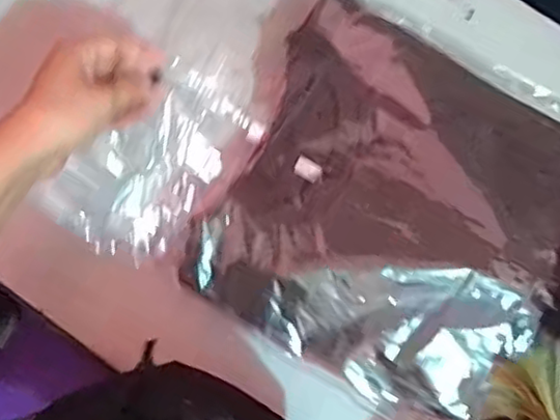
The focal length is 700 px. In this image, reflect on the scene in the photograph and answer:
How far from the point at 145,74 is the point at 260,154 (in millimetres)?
104

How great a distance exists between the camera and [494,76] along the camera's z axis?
0.564 meters

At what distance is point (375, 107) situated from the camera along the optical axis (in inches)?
20.81

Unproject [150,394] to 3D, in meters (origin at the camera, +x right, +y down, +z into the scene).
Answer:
(-0.072, 0.101, 0.392)

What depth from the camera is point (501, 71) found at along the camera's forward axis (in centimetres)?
57.5

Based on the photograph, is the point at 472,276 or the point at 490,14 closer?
the point at 472,276

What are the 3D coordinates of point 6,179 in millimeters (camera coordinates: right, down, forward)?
(-166, -19, 420)

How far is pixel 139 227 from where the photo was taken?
51.6 centimetres

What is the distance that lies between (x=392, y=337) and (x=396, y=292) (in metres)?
0.032

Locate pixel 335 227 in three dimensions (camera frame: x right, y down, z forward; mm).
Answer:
(40, 12, 514)

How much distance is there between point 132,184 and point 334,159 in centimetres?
15.2

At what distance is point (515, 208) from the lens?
52.3 centimetres

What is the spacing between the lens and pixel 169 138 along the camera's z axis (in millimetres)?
512

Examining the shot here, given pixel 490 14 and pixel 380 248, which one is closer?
pixel 380 248

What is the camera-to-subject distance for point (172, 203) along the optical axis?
52.1 centimetres

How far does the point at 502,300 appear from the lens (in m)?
0.503

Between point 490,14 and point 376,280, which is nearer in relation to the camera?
point 376,280

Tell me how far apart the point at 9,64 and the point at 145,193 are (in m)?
0.180

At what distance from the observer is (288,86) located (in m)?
0.539

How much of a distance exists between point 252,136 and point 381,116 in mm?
99

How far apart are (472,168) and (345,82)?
11.5cm
